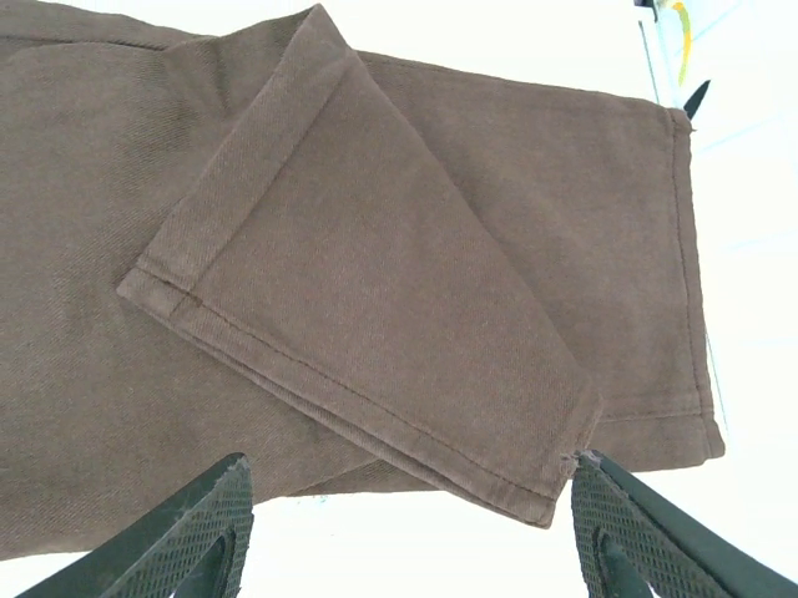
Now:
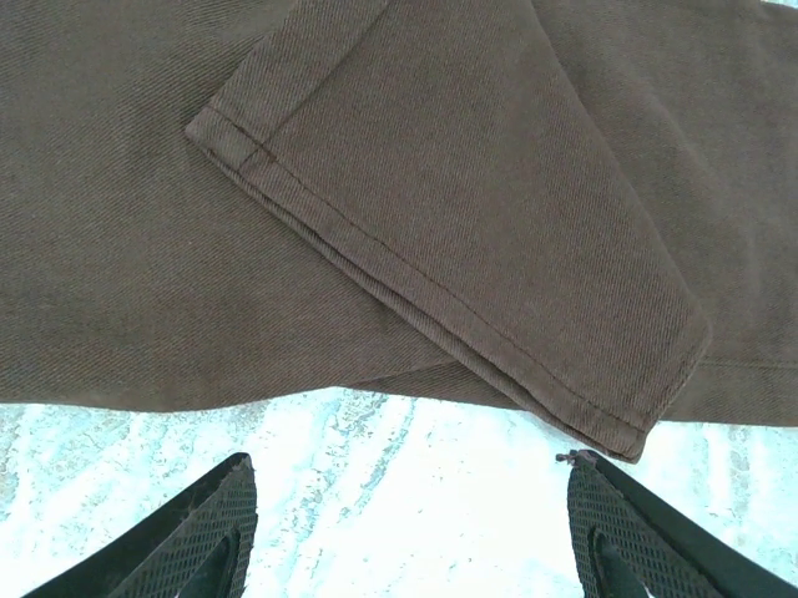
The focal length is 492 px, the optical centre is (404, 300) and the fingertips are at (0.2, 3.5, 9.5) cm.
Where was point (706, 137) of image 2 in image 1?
[588, 220]
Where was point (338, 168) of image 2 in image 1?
[260, 302]
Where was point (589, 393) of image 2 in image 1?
[502, 470]
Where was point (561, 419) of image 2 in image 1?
[481, 497]
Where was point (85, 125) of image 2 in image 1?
[23, 298]
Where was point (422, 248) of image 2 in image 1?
[341, 364]
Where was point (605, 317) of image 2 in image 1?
[510, 400]
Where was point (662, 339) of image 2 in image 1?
[560, 415]
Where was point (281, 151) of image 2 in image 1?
[206, 295]
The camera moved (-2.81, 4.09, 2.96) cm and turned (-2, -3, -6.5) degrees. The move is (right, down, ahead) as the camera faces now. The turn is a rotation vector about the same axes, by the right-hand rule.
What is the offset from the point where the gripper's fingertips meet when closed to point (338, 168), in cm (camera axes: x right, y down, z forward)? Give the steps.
Same point in image 1: (260, 302)
Lens distortion: small
Without the rotation = (260, 302) rotated by (2, 3, 6.5) degrees = (289, 270)
Shift in y = 270 - 168 = 102 px
Pixels from centre = 270 - 300 = -30 px
Depth = (focal length × move down - pixels from centre × move ahead) / shift = (492 × 4.09 - (-30) × 2.96) / 102 = (2012.28 - (-88.8)) / 102 = 2101.08 / 102 = 20.6 cm
Right of the camera = (x - centre x) × depth / focal length = (338 - 404) × 20.6 / 492 = -2.8 cm
Down from the camera = (y - centre y) × depth / focal length = (168 - 300) × 20.6 / 492 = -5.5 cm
From the fingertips = (right, down, depth) - fingertips = (-2.8, -5.5, 20.6) - (0.2, 3.5, 9.5) = (-3.0, -9.0, 11.1) cm
If I closed now, would that point be between the fingertips? no
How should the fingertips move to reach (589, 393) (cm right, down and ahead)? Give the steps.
Same point in image 1: (502, 470)
Lens distortion: small
Without the rotation = (502, 470) rotated by (2, 3, 6.5) degrees = (509, 464)
Shift in x = 509 - 589 = -80 px
Pixels from centre = 509 - 404 = 105 px
Depth = (focal length × move right - pixels from centre × move ahead) / shift = (492 × (-2.81) - 105 × 2.96) / (-80) = (-1382.52 - 310.8) / (-80) = -1693.32 / (-80) = 21.2 cm
Right of the camera = (x - centre x) × depth / focal length = (589 - 404) × 21.2 / 492 = 8.0 cm
Down from the camera = (y - centre y) × depth / focal length = (393 - 300) × 21.2 / 492 = 4.0 cm
From the fingertips = (right, down, depth) - fingertips = (8.0, 4.0, 21.2) - (0.2, 3.5, 9.5) = (7.8, 0.5, 11.7) cm
If I closed now, would that point be between the fingertips? no
